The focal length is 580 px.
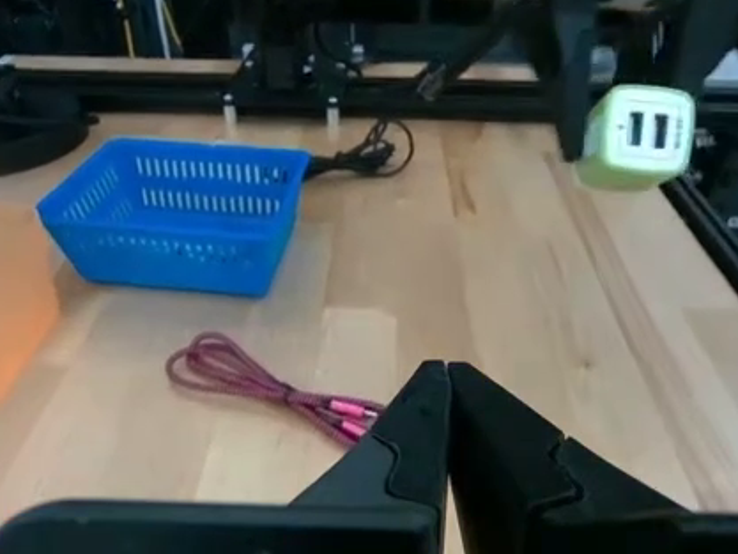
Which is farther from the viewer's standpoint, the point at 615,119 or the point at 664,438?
the point at 664,438

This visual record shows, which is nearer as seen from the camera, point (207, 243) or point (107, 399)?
point (107, 399)

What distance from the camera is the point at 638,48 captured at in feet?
0.86

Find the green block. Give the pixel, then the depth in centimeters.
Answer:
[638, 137], 21.1 centimeters

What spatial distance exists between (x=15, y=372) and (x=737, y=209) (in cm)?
71.8

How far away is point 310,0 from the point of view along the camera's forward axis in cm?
54.0

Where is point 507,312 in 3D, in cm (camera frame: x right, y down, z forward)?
(9.0, 2.3, 37.1)

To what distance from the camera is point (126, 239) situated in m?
0.35

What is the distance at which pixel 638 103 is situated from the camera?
21.2 centimetres

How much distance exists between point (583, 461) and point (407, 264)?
1.128 feet

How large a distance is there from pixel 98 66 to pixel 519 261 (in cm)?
59.3

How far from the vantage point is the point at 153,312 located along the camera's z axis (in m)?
0.36

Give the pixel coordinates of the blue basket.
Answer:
[183,216]

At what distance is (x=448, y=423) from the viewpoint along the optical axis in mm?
81

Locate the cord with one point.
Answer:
[269, 390]

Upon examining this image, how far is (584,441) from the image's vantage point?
11.50 inches

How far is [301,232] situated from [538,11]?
24.4 centimetres

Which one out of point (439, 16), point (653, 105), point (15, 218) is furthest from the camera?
point (15, 218)

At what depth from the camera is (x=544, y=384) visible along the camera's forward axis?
0.32 meters

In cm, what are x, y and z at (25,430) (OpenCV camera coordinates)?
(-17.6, 7.9, 29.1)
